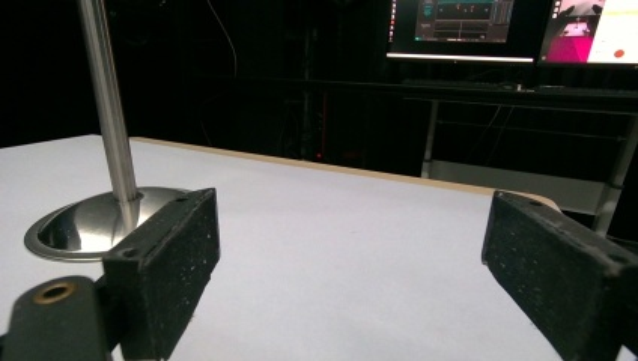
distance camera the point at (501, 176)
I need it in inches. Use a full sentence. The estimated depth of the point at (501, 176) from the camera is 72.4 in.
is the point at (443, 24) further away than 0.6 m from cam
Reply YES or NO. YES
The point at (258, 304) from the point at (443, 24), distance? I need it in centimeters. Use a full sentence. The distance from the point at (258, 304) to the point at (443, 24) is 143.8 cm.
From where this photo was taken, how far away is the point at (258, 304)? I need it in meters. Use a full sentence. The estimated depth of the point at (258, 304) from the camera is 0.204 m.
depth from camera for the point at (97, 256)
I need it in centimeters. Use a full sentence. The distance from the camera to the point at (97, 256) is 23.7 cm.
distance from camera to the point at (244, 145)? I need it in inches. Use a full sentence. In this image, the depth of the point at (244, 145) is roughly 50.7 in.
